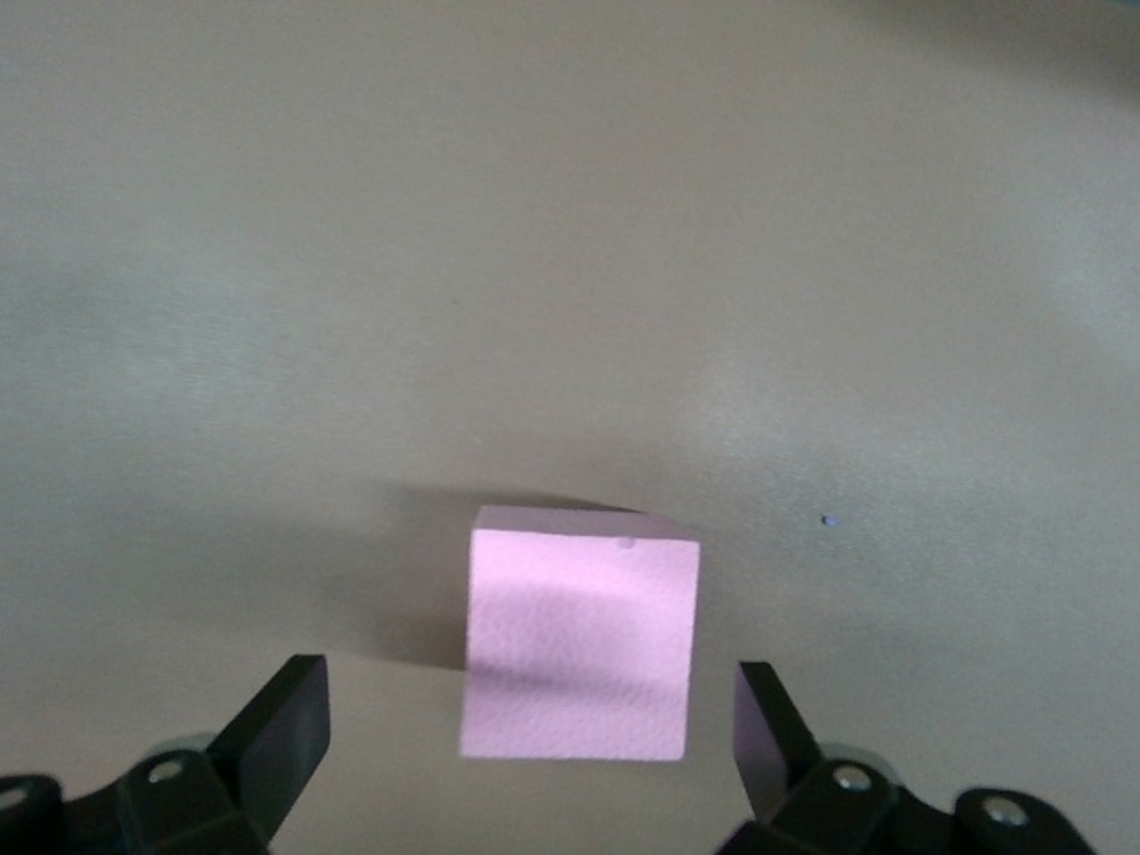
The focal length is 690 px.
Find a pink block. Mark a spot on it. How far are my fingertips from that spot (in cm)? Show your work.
Where the fingertips would meet: at (532, 696), depth: about 16.4 cm
Pink block: at (583, 595), depth: about 17.6 cm
Ahead = object depth - fingertip depth = 17.6 - 16.4 = 1.2 cm
Right of the fingertips: about 1.2 cm
Down from the fingertips: about -2.1 cm
Straight-line distance = sqrt(ahead^2 + right^2 + down^2) = sqrt(1.2^2 + 1.2^2 + (-2.1)^2) = 2.7 cm
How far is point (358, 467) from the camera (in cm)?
23.5
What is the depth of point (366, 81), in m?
0.233
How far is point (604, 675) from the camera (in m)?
0.177
